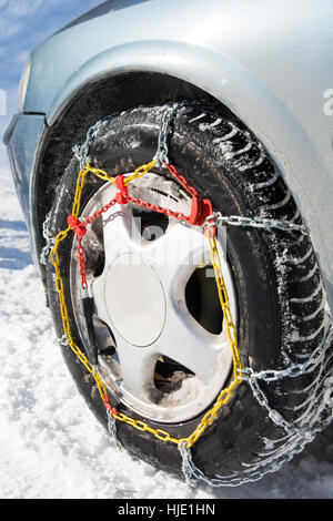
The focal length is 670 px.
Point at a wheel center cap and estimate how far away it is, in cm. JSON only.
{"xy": [134, 299], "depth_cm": 107.2}
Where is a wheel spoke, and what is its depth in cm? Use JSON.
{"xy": [191, 344], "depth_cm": 100.6}
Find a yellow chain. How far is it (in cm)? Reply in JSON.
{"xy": [221, 296], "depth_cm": 94.5}
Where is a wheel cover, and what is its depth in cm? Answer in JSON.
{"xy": [152, 306], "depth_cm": 104.4}
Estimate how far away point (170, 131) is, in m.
0.975
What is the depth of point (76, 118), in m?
1.160
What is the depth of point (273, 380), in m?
0.918
